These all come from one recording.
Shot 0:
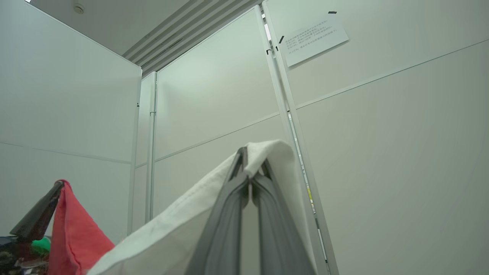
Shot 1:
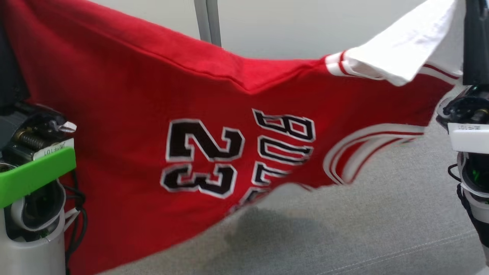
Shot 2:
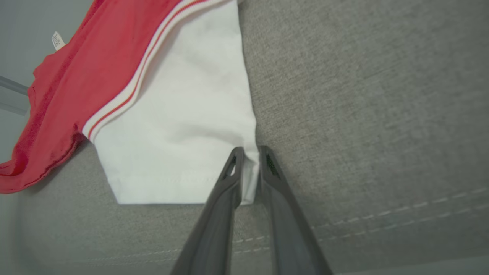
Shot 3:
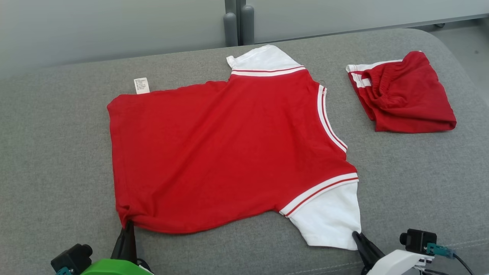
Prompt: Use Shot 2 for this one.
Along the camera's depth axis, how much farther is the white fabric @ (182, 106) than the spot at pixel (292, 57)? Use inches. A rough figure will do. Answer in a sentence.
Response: Along the depth axis, the white fabric @ (182, 106) lies beyond the spot at pixel (292, 57) by 1in.

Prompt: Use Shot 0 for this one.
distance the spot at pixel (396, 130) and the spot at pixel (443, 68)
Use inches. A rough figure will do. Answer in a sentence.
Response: The spot at pixel (396, 130) and the spot at pixel (443, 68) sit about 11in from each other.

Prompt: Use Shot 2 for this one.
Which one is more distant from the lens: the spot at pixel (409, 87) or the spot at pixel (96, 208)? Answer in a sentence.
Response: As for the spot at pixel (409, 87) and the spot at pixel (96, 208), the farther away is the spot at pixel (96, 208).

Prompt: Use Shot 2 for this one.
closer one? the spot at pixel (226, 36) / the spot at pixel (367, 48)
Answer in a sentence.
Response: Out of the spot at pixel (226, 36) and the spot at pixel (367, 48), closest to the camera is the spot at pixel (367, 48).

